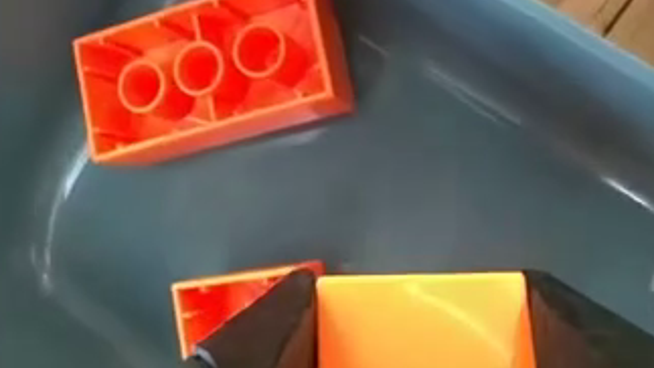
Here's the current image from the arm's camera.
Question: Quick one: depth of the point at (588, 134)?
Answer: About 145 millimetres

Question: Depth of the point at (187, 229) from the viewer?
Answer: About 181 millimetres

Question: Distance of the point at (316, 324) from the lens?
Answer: About 93 millimetres

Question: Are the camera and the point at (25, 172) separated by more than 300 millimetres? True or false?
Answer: False

